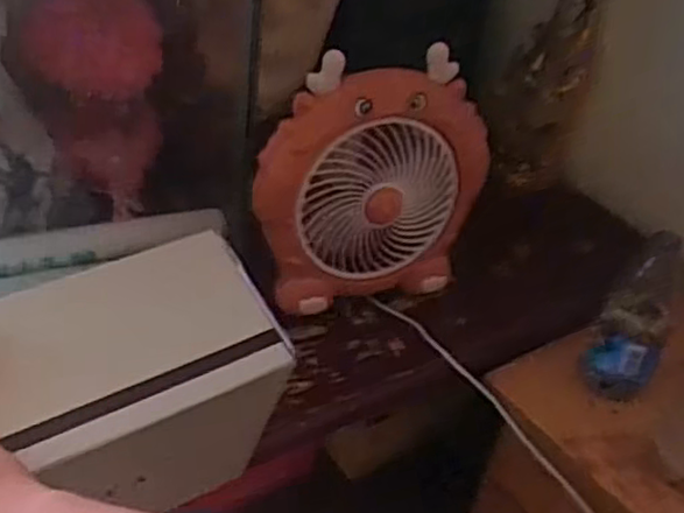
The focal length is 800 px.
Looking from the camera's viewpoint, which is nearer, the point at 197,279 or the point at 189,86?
the point at 197,279

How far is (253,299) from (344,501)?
2.520 ft

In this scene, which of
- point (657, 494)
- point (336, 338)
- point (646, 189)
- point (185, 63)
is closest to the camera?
point (657, 494)

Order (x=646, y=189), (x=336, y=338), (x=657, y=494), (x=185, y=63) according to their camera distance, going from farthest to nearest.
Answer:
(x=646, y=189), (x=185, y=63), (x=336, y=338), (x=657, y=494)

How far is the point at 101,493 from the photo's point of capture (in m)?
0.561

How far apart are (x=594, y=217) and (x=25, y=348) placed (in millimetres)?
756

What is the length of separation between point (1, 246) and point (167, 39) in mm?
313

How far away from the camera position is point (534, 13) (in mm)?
1017

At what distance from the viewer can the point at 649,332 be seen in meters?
0.810

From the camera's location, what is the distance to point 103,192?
35.72 inches

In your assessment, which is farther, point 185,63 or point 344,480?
point 344,480

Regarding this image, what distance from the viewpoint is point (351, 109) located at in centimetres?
74.8

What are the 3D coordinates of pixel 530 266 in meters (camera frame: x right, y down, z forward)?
(0.218, 0.011, 0.943)

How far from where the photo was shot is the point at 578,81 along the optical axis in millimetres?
977

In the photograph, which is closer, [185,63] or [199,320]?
[199,320]

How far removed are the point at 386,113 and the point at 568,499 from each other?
42.7 centimetres

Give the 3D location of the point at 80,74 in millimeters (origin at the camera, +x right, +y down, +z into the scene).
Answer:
(-290, -203, 879)

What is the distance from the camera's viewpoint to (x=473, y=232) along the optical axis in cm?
106.4

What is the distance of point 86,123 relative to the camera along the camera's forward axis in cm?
89.3

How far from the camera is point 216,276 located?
1.822ft

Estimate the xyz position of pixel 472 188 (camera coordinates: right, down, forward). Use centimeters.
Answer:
(13.4, -7.0, 83.6)

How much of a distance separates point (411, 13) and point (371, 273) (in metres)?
0.437

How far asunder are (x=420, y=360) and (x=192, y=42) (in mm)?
448
